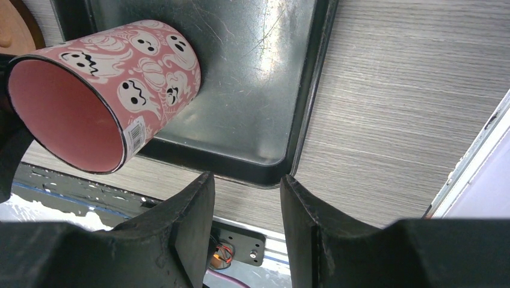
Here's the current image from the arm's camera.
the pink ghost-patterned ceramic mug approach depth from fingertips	4.1 cm
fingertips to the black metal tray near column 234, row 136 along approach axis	10.9 cm
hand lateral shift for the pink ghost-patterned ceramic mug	8.4 cm left
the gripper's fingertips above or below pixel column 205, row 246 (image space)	above
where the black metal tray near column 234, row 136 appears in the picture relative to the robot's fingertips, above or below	above
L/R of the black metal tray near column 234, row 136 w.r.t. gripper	left
